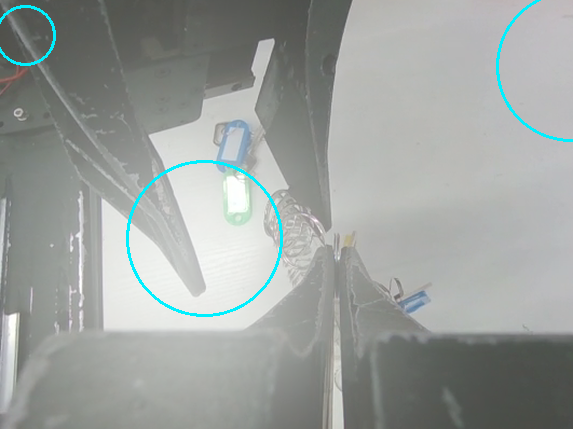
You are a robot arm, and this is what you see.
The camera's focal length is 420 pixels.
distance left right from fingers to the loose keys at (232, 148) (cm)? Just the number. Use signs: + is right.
-9.0
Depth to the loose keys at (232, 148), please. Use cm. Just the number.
35.0
